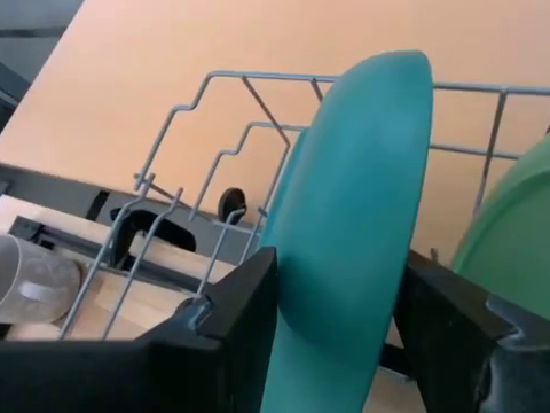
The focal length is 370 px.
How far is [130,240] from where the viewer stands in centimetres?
48.5

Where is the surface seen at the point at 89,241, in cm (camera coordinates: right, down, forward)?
(-25.4, 4.8, 52.4)

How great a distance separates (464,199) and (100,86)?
2.140 ft

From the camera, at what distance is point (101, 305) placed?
49.0 centimetres

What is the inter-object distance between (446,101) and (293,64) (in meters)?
0.222

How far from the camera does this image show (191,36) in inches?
25.77

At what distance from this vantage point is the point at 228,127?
0.528 metres

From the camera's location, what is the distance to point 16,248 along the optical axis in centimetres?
47.6

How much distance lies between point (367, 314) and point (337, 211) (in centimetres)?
2.5

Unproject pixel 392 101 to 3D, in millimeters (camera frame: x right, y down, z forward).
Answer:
(29, -26, 90)

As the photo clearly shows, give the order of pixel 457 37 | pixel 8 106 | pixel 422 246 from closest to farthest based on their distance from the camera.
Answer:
1. pixel 422 246
2. pixel 457 37
3. pixel 8 106

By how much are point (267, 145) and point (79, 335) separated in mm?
342

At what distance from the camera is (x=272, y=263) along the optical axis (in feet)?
0.309

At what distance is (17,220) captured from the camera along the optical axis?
0.603 metres

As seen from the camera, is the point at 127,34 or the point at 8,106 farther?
the point at 8,106

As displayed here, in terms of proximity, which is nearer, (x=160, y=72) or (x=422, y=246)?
(x=422, y=246)

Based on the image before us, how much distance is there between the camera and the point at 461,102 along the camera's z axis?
399mm

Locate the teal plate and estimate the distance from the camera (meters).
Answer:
(350, 219), 0.088 meters
